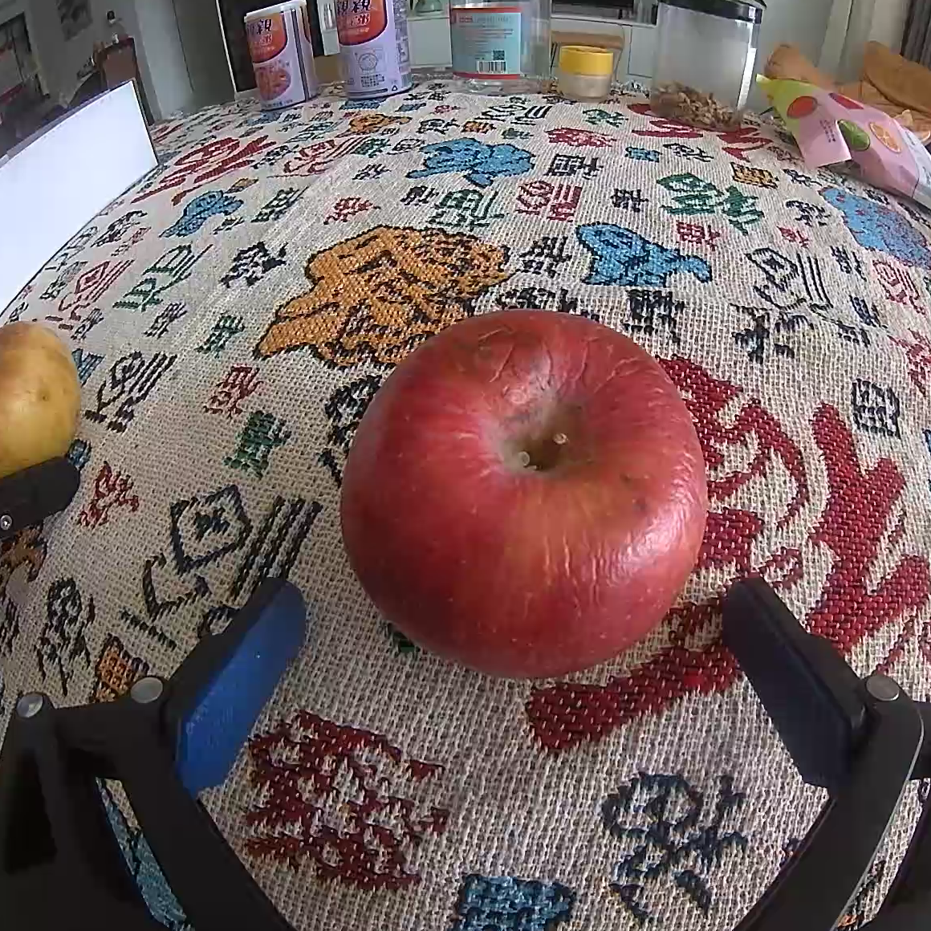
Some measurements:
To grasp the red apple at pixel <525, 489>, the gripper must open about 0.06 metres.
